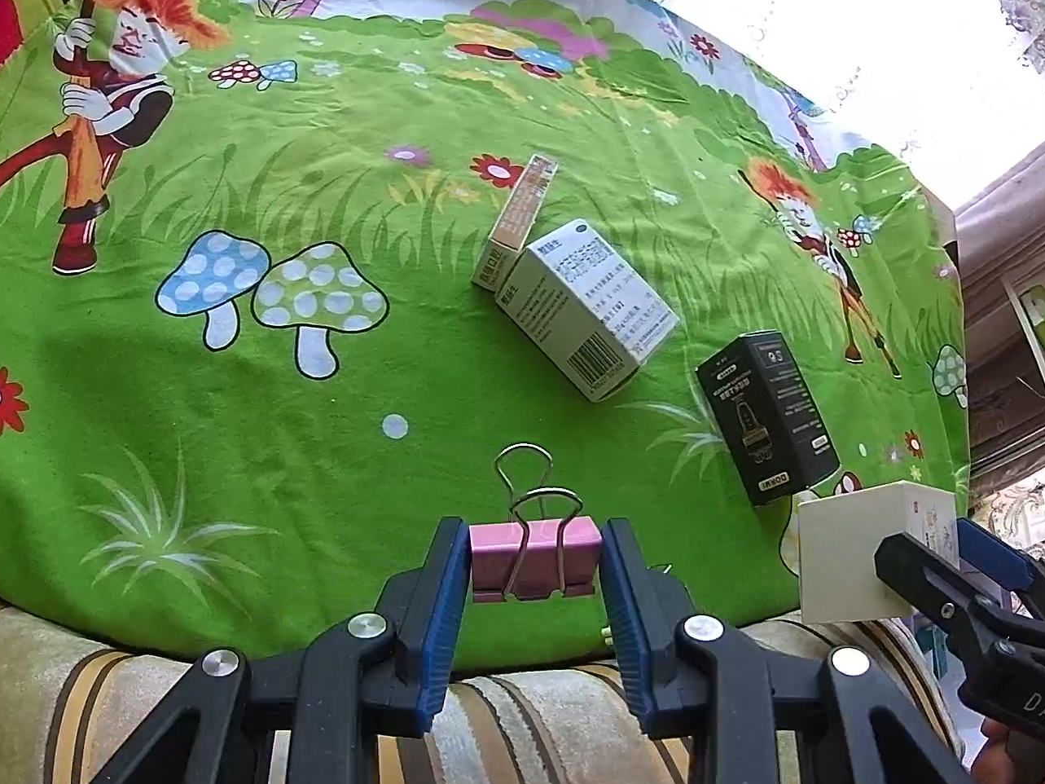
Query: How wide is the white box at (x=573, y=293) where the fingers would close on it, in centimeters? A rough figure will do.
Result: That'd be about 7 cm.
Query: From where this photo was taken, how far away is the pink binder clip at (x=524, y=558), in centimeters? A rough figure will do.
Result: The depth is 11 cm.
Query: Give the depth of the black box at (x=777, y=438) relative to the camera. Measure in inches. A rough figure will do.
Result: About 9 in.
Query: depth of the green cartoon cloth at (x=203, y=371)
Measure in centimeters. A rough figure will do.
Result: The green cartoon cloth at (x=203, y=371) sits about 16 cm away.
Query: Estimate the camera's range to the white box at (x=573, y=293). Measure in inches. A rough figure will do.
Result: I'd say 8 in.
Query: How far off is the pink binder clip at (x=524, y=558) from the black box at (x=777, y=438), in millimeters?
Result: Roughly 167 mm in a straight line.
